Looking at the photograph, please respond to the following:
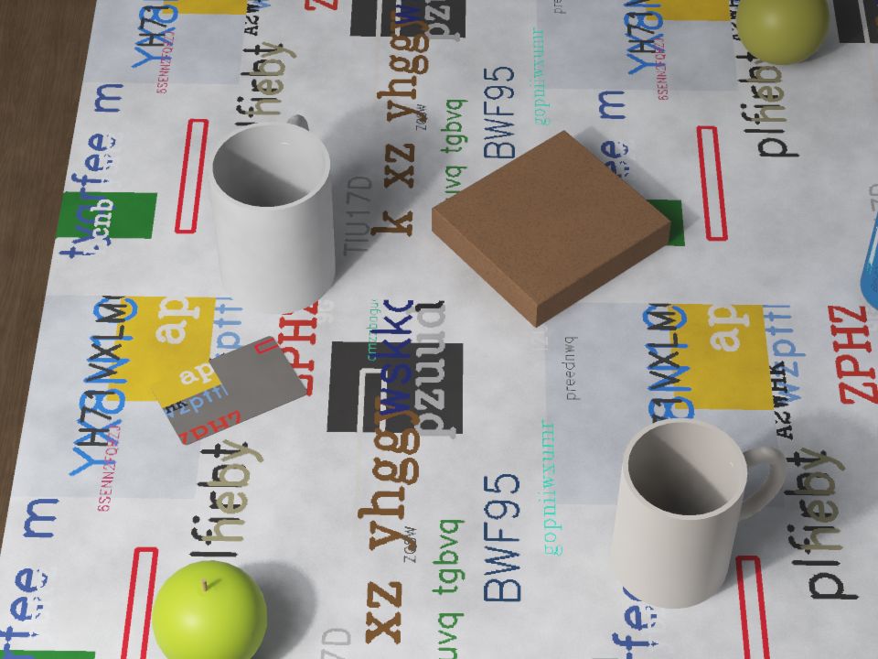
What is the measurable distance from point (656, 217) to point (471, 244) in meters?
0.125

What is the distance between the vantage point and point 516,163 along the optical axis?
1.396 metres

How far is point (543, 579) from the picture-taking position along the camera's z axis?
121.7 cm

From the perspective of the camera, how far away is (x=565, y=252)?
1346 mm

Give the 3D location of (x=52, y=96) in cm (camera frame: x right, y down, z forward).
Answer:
(-50.5, -30.4, 269.4)

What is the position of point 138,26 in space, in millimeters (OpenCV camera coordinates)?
(-221, -223, 1515)

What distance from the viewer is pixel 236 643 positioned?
114.0 centimetres

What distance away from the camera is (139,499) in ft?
4.106

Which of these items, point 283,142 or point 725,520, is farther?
point 283,142

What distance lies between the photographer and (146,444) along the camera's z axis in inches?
50.28

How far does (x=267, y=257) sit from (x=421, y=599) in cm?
24.3

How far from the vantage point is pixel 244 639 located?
1143 millimetres

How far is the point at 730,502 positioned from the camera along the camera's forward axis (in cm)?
114.0

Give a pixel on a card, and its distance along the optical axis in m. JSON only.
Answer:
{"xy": [228, 390], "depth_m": 1.303}

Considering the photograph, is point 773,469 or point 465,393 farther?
point 465,393

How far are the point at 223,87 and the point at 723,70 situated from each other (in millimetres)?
360

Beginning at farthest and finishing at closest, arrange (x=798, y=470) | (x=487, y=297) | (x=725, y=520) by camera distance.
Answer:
(x=487, y=297), (x=798, y=470), (x=725, y=520)

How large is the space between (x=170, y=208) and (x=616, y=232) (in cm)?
30.3

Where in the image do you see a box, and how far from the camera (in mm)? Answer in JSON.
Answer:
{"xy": [550, 227], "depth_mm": 1360}
